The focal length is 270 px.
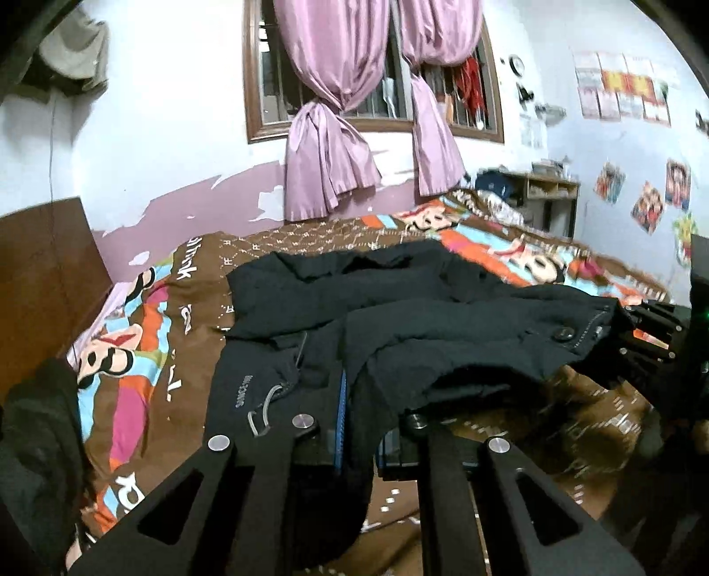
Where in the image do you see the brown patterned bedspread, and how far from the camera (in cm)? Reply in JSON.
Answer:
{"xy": [292, 239], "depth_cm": 105.3}

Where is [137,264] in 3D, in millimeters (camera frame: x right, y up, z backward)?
(-1061, 166, -993)

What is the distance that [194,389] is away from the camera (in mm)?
350

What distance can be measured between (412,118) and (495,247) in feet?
3.07

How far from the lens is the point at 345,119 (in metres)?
1.16

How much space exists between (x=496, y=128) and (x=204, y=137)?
1.92 metres

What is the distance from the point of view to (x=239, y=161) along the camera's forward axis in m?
1.05

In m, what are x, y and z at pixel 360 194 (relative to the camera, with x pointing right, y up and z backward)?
(0.025, 0.546, -1.359)

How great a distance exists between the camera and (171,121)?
808 millimetres

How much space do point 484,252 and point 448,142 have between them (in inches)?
42.01

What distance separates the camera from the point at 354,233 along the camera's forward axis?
89.3 cm

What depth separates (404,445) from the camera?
2.81 inches

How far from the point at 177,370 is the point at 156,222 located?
0.98 meters

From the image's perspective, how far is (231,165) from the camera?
40.81 inches

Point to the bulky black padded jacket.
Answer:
(443,327)

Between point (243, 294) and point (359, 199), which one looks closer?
point (243, 294)

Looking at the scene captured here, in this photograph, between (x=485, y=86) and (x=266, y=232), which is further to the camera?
(x=485, y=86)

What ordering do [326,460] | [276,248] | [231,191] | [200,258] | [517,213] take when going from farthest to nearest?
[517,213] → [231,191] → [276,248] → [200,258] → [326,460]

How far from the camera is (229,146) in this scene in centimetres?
99.3
